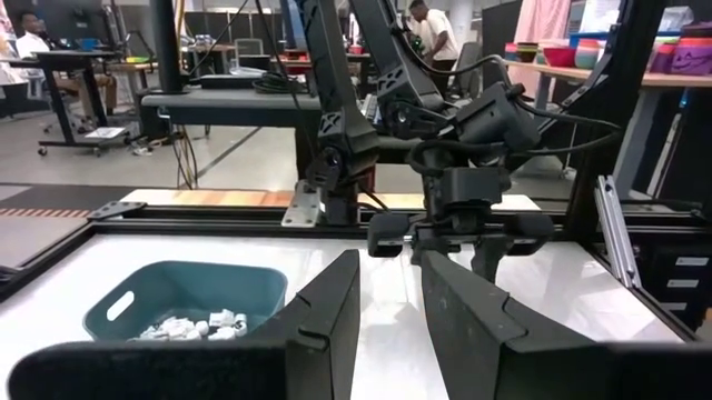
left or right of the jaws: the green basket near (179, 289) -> left
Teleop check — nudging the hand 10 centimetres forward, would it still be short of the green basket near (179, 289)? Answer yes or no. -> Yes.
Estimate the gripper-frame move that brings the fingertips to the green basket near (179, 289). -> Left by 19.3 centimetres, down by 15.1 centimetres and forward by 21.5 centimetres.
